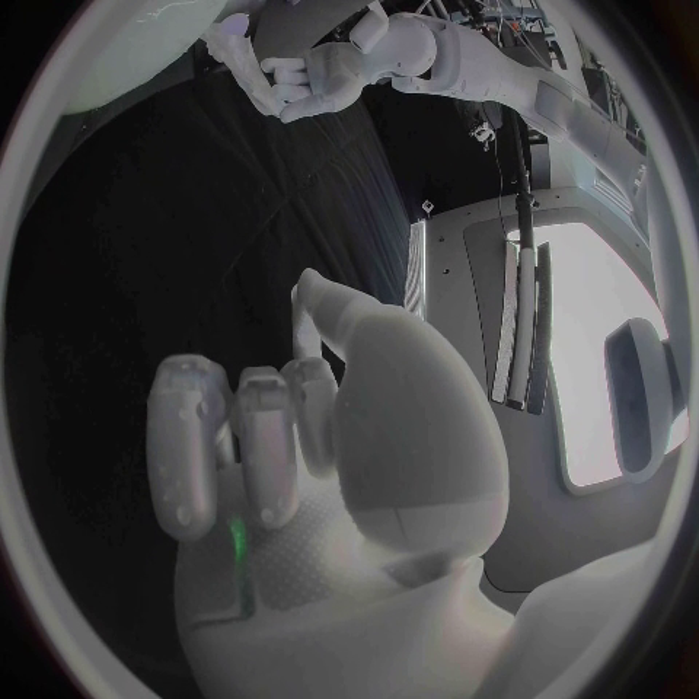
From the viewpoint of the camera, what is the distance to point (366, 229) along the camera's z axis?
1309 millimetres

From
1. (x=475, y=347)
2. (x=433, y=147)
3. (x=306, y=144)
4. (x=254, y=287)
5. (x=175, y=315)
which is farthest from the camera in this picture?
(x=433, y=147)

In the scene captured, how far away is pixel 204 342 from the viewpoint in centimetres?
46.7

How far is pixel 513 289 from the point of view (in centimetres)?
39.7

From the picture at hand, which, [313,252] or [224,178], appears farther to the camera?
[313,252]

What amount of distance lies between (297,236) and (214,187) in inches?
15.18

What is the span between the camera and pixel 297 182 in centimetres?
77.8

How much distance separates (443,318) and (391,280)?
51.7cm

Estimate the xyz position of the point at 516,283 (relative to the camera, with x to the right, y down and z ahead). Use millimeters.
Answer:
(465, -141, 397)

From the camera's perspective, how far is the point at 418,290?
1.800m

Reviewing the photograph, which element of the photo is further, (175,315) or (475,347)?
(475,347)

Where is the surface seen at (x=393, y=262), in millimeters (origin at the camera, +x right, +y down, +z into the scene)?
(462, -634, 1710)

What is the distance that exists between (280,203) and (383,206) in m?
1.289

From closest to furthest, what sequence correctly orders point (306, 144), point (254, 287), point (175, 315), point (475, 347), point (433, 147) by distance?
point (175, 315) → point (254, 287) → point (306, 144) → point (475, 347) → point (433, 147)

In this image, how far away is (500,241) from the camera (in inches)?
59.70

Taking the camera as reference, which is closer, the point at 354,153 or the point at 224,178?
the point at 224,178

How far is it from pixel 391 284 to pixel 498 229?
1.413 m

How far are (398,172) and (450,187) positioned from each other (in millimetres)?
686

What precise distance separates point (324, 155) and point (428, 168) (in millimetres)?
1691

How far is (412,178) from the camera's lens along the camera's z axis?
6.564 ft

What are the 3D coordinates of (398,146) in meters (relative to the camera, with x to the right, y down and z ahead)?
(0.640, -1.908, 1.787)

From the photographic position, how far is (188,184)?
39.1cm

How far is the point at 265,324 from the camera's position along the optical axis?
0.647 meters
